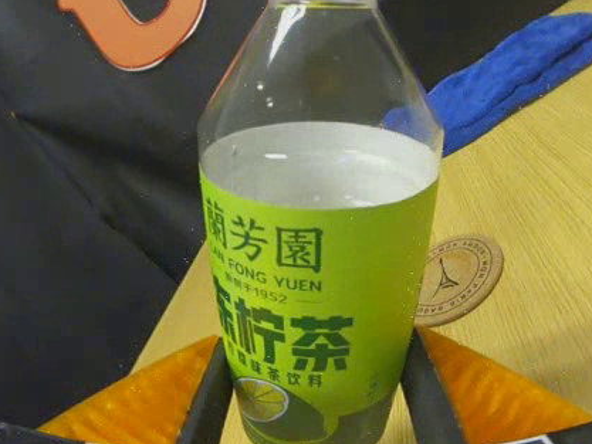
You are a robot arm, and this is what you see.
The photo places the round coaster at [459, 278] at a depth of 28.9 cm.
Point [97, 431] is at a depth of 8.8 cm.
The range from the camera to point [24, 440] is 7.3 cm.
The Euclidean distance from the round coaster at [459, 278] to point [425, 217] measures 21.1 cm.
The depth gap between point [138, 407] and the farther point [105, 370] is 67.4 cm.
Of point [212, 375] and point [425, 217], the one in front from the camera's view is point [425, 217].
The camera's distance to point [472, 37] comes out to 56.0 cm.
